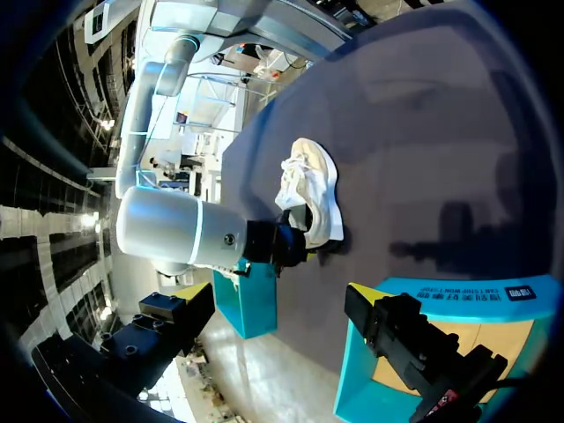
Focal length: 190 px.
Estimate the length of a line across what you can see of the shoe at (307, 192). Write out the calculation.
Real size ≈ 13.8 cm
Opposite edges: (276, 196), (334, 190)
Apparent size = √((334 - 276)² + (196 - 190)²) = 58 px
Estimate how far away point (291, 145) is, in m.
0.58
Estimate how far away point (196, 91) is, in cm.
257.8
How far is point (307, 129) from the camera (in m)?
0.51
